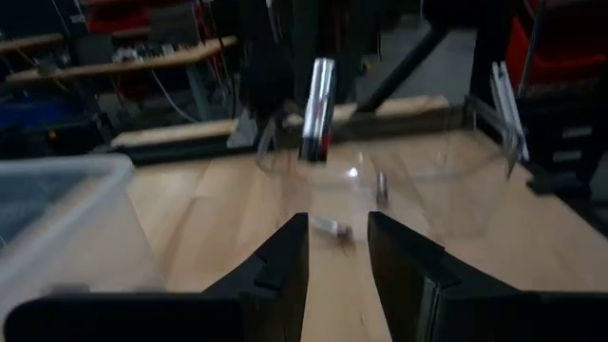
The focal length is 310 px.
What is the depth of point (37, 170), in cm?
27.0
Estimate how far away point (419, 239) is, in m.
0.081
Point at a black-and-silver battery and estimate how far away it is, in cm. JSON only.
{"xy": [319, 105], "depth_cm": 14.2}
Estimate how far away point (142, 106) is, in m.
3.292
